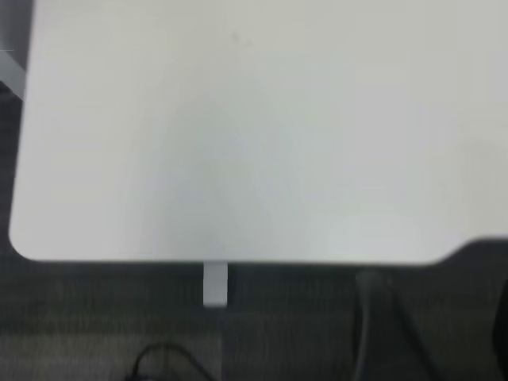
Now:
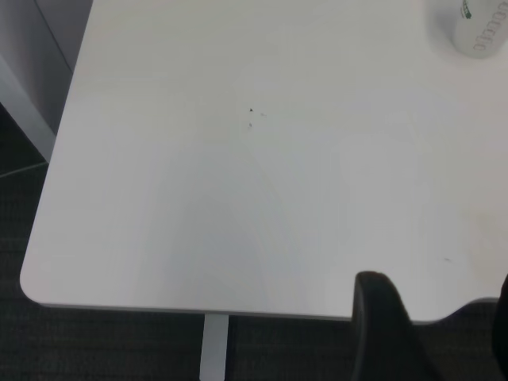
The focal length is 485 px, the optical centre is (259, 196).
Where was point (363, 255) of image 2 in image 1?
[360, 197]
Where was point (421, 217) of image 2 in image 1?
[420, 155]
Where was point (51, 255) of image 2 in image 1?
[40, 212]
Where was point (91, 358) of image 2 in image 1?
[97, 286]
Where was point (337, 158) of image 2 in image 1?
[332, 93]
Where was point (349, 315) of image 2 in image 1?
[346, 261]
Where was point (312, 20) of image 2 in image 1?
out of view
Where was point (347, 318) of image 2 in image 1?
[344, 263]
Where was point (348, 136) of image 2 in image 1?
[344, 68]
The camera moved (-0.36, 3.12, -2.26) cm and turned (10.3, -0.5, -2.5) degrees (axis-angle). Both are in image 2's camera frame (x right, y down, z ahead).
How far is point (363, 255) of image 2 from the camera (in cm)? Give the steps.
Match in image 1: (360, 197)
Lens distortion: small
With the camera's turn undone = (360, 197) rotated by (-10.3, 0.5, 2.5) degrees = (364, 290)
Parallax in y = 290 − 255 = 35 px
Pixels from centre = 290 − 196 = 94 px
Depth = (focal length × move down − pixels from centre × move ahead) ÷ parallax = (485 × 3.12 − 94 × (-2.26)) ÷ 35 = (1513.2 − (-212.44)) ÷ 35 = 1725.64 ÷ 35 = 49.3 cm
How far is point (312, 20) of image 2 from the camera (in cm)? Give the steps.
Match in image 1: out of view, so can't triangulate
Depth ≈ 62.9 cm
